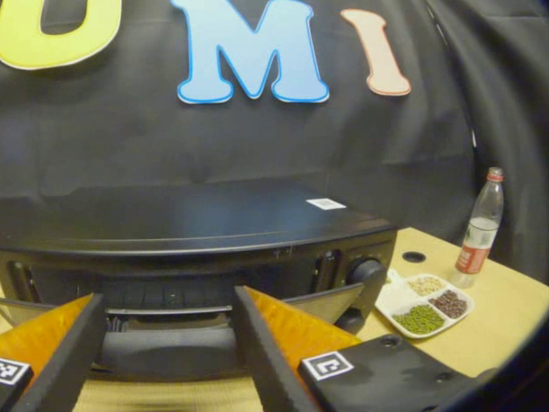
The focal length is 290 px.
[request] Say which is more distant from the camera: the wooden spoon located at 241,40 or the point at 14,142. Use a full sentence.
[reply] I don't see the wooden spoon anywhere in the frame.
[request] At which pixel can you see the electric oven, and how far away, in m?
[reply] 197,259, 0.198 m
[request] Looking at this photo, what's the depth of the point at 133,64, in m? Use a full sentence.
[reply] From the viewpoint of this photo, the point at 133,64 is 0.443 m away.
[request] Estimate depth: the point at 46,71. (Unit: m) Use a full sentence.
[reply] As far as I can tell, the point at 46,71 is 0.359 m from the camera.
